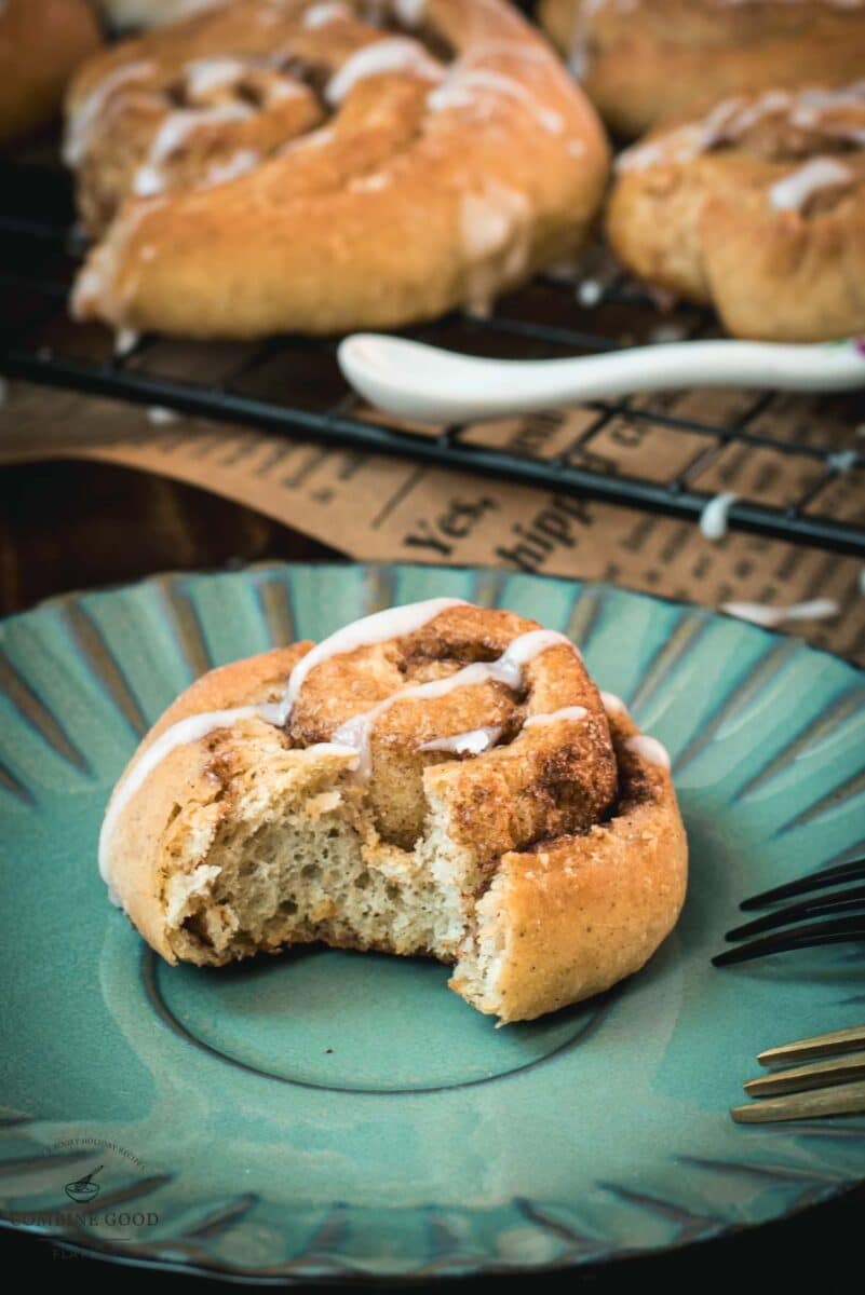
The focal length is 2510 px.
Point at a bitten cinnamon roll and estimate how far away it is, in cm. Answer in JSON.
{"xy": [405, 810], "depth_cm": 40.9}
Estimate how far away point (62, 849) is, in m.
0.43
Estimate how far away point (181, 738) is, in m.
0.42
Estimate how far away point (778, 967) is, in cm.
39.9
